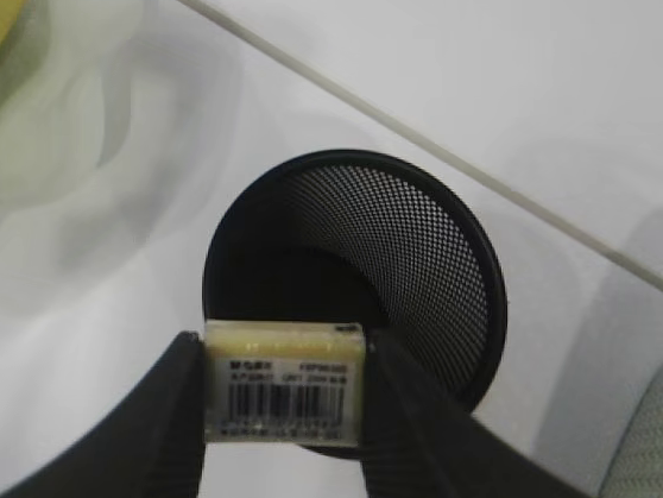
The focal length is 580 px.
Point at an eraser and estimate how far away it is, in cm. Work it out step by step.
Location: (283, 382)
Endpoints: (280, 443), (284, 323)
Size in pixels = sqrt((284 - 280)^2 + (443 - 323)^2) = 120 px
Actual size: about 2.3 cm
Distance = focal length * actual size / size in pixels = 580 * 2.3 / 120 = 11.1 cm
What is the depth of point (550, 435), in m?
0.253
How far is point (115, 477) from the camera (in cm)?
7.0
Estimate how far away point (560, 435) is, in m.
0.254
